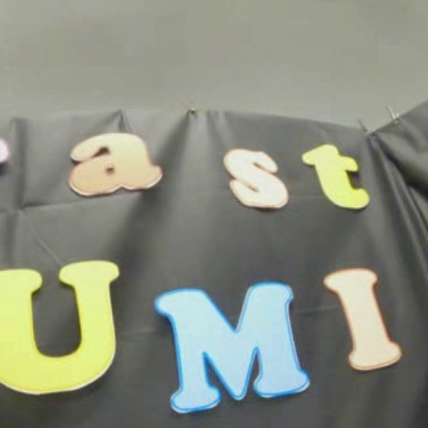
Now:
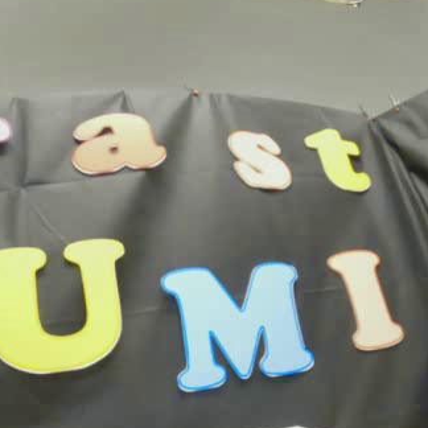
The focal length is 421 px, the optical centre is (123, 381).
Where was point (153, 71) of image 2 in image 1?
[155, 89]
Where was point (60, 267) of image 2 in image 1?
[55, 289]
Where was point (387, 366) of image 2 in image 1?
[385, 386]
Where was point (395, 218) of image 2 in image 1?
[394, 235]
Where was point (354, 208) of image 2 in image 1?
[352, 225]
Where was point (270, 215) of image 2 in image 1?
[266, 235]
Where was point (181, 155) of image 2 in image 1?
[177, 175]
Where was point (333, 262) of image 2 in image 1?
[329, 281]
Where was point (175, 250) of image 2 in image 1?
[169, 271]
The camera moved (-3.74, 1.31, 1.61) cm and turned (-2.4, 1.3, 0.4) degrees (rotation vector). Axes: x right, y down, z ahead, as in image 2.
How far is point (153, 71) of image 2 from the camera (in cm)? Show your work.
In image 1: (155, 89)
Lens distortion: too large to triangulate
Depth: about 178.9 cm
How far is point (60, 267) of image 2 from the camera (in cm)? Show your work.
In image 1: (55, 289)
Lens distortion: too large to triangulate
Depth: about 94.3 cm
